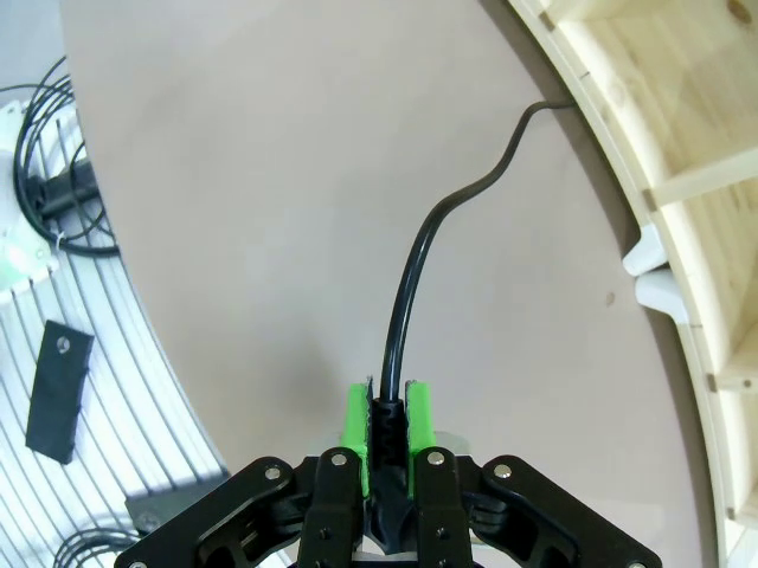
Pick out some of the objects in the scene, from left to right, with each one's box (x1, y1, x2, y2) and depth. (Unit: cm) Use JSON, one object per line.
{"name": "black rectangular plate", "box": [26, 321, 94, 464], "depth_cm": 35.6}
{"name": "black rectangular plate", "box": [126, 475, 229, 534], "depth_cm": 36.8}

